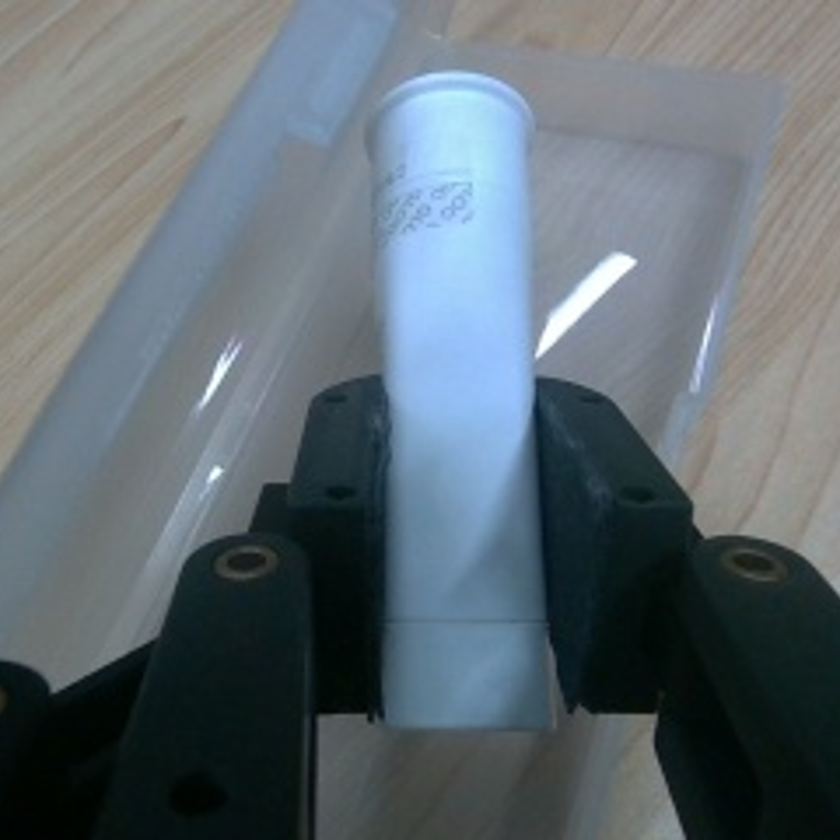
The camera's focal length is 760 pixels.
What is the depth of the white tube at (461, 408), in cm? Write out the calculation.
Real span ~ 8.7 cm
Edge pixels: (455, 71), (467, 725)
Apparent span = sqrt((467 - 455)**2 + (725 - 71)**2) = 654 px
Depth = focal length * real span / apparent span = 760 * 8.7 / 654 = 10.1 cm
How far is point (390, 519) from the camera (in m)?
0.094
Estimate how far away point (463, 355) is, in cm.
9.6
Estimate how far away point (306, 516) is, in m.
0.076
